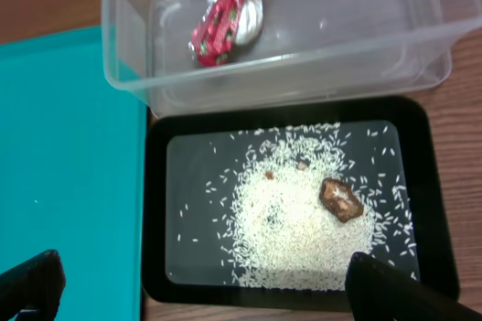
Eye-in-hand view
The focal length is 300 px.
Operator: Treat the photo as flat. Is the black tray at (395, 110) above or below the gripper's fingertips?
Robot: above
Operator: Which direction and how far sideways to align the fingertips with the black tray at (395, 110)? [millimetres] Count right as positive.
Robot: 186
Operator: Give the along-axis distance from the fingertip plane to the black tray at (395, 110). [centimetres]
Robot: 21.0
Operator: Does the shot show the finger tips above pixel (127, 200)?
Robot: no
